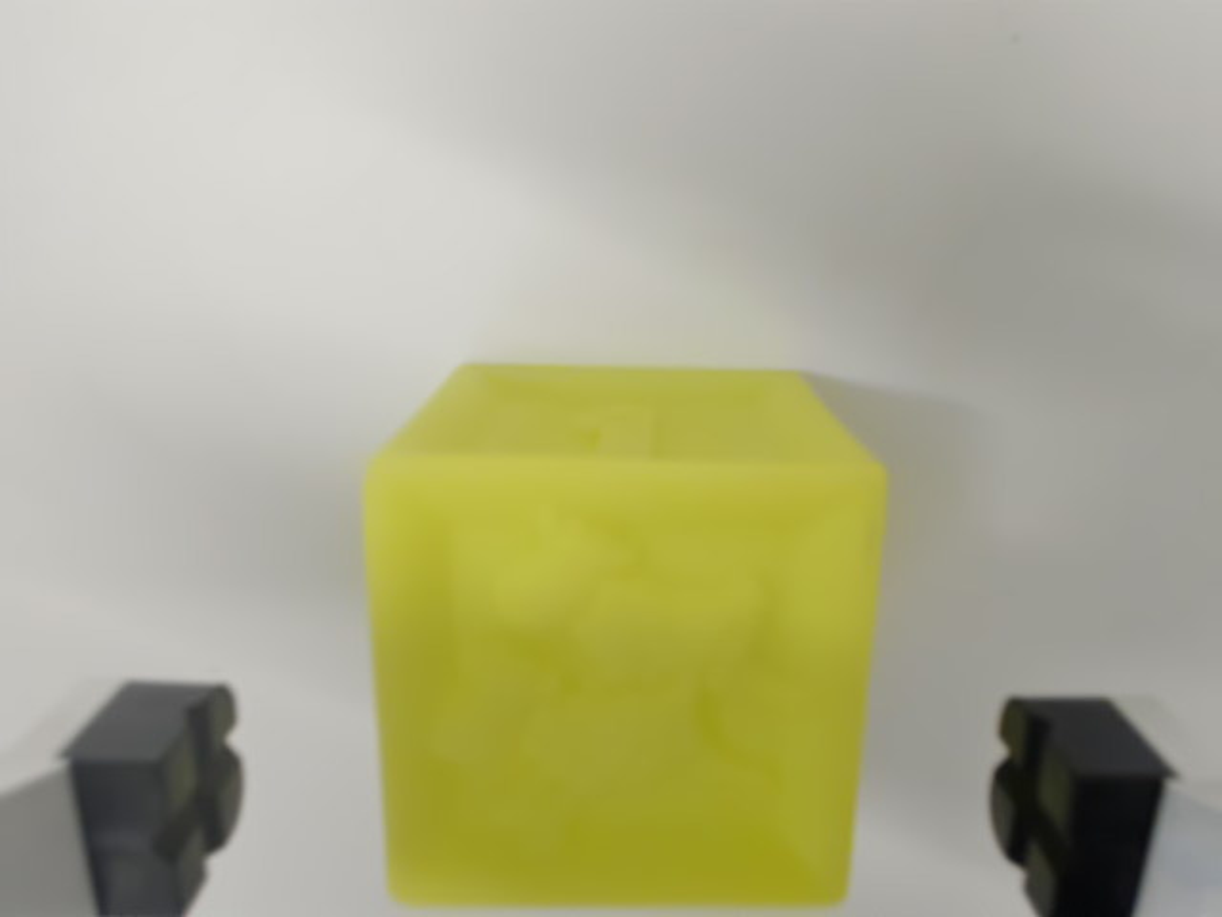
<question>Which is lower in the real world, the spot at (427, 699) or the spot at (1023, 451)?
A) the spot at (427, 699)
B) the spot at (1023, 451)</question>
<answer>B</answer>
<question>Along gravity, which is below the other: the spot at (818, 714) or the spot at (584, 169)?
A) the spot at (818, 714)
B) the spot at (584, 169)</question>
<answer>B</answer>
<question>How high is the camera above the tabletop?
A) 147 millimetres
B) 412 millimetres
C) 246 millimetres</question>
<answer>A</answer>
